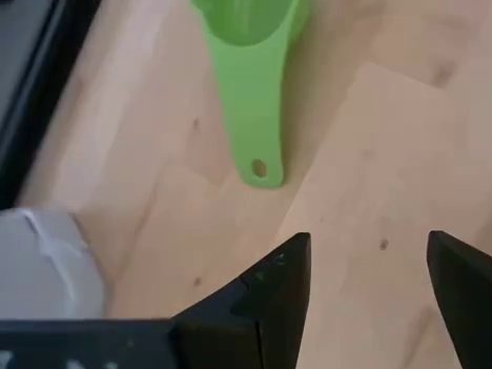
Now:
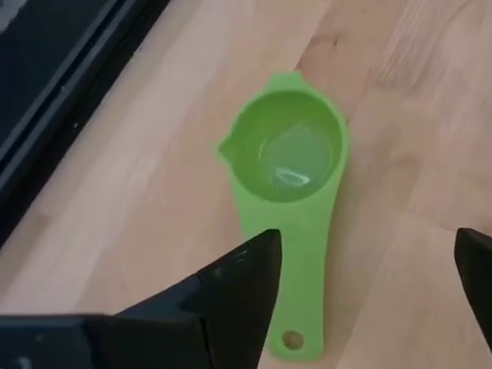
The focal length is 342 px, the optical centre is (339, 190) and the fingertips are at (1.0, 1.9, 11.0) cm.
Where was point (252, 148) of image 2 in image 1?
out of view
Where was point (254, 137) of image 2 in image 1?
out of view
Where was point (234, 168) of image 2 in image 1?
[207, 16]
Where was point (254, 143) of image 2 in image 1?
out of view
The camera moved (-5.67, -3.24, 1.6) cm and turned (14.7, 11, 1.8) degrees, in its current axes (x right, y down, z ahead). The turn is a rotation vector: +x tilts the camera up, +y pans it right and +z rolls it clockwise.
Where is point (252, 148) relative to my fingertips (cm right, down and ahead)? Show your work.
Same point in image 1: out of view, so can't triangulate
Depth ≈ 16.9 cm
Right of the camera = (x - centre x) × depth / focal length = (252 - 339) × 16.9 / 342 = -4.3 cm
Down from the camera = (y - centre y) × depth / focal length = (148 - 190) × 16.9 / 342 = -2.1 cm
From the fingertips = (right, down, depth) - fingertips = (-4.3, -2.1, 16.9) - (1.0, 1.9, 11.0) = (-5.3, -4.0, 5.9) cm
Between the fingers? no
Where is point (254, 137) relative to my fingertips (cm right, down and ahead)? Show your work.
Same point in image 1: out of view, so can't triangulate
Depth ≈ 16.9 cm
Right of the camera = (x - centre x) × depth / focal length = (254 - 339) × 16.9 / 342 = -4.2 cm
Down from the camera = (y - centre y) × depth / focal length = (137 - 190) × 16.9 / 342 = -2.6 cm
From the fingertips = (right, down, depth) - fingertips = (-4.2, -2.6, 16.9) - (1.0, 1.9, 11.0) = (-5.2, -4.5, 5.9) cm
Between the fingers? no
